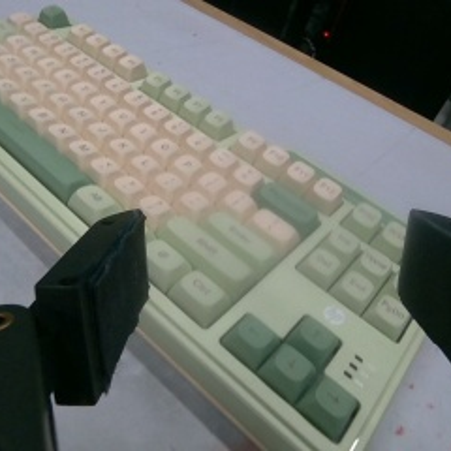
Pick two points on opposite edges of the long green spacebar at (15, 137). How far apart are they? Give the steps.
Real span ≈ 1.7 cm
Edges: (6, 148), (27, 124)
Span in pixels = √((27 - 6)² + (148 - 124)²) = 32 px
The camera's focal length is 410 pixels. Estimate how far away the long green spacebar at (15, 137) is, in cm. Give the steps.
Distance from the camera = focal length · real span / span in pixels = 410 · 1.7 / 32 = 21.8 cm
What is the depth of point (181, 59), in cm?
41.4
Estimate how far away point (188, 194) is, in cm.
21.3
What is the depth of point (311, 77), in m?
0.465
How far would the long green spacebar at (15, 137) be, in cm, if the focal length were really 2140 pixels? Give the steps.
Distance from the camera = focal length · real span / span in pixels = 2140 · 1.7 / 32 = 113.7 cm
